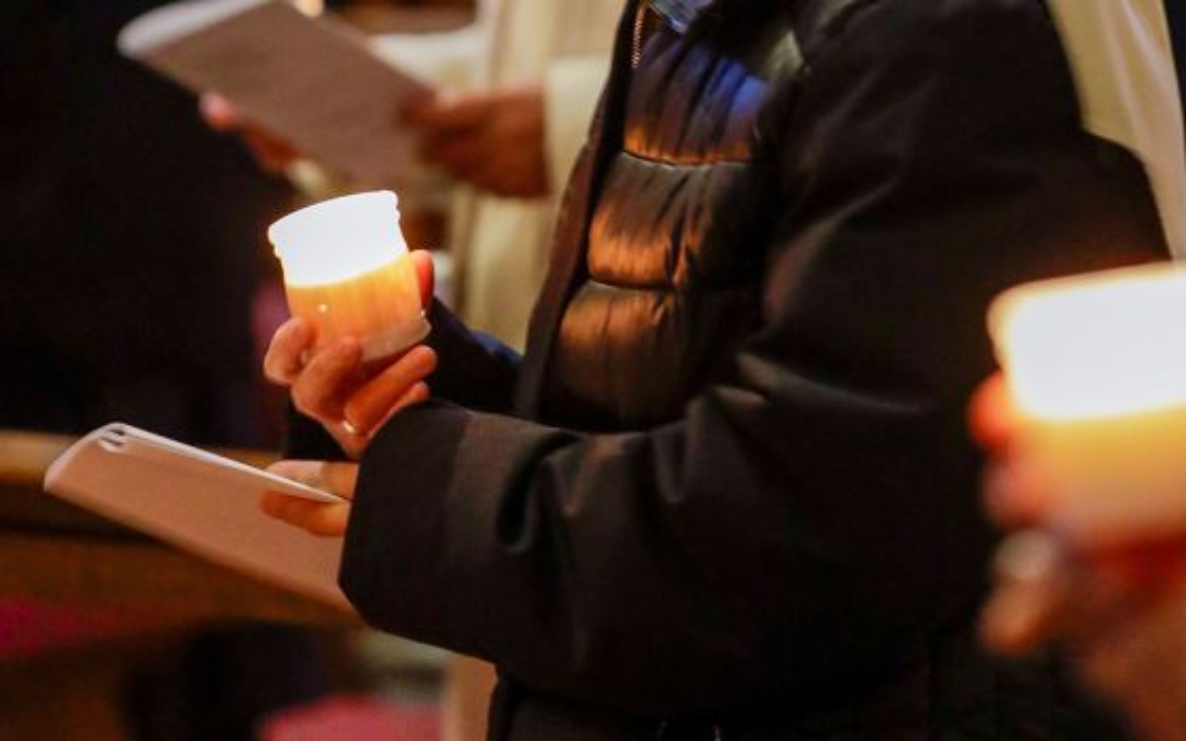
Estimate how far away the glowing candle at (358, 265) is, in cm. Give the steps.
Edges: (330, 198), (374, 362)
True size: about 8.1 cm
Size in pixels = sqrt((374 - 330)^2 + (362 - 198)^2) = 170 px
Focal length: about 5630 px
Distance = focal length * true size / size in pixels = 5630 * 8.1 / 170 = 268.3 cm
